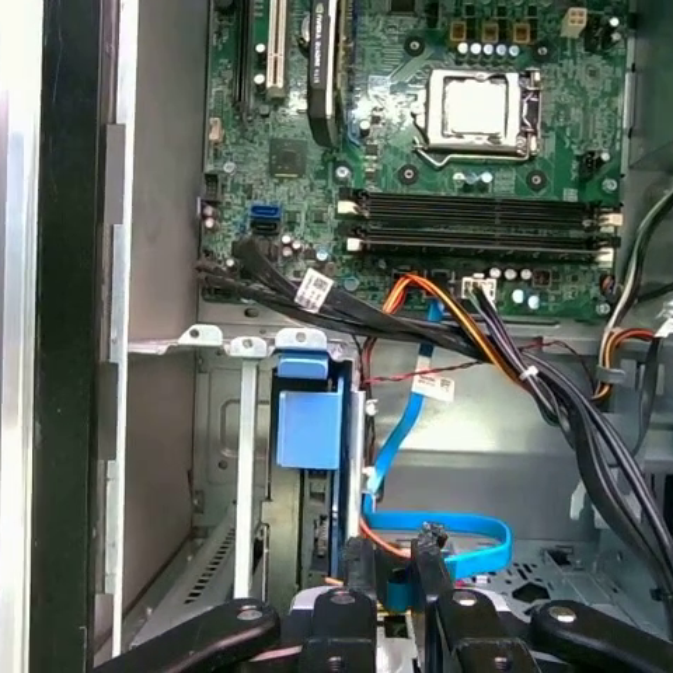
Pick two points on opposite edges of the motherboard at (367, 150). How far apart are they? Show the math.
True size ≈ 24.3 cm
Opposite edges: (205, 144), (621, 161)
Apparent size = √((621 − 205)² + (161 − 144)²) = 416 px
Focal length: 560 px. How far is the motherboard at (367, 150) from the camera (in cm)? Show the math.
Distance = focal length × true size ÷ apparent size = 560 × 24.3 ÷ 416 = 32.7 cm
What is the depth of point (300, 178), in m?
0.323
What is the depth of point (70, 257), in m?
0.170
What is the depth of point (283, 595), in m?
0.196
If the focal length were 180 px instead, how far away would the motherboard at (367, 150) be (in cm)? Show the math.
Distance = focal length × true size ÷ apparent size = 180 × 24.3 ÷ 416 = 10.5 cm
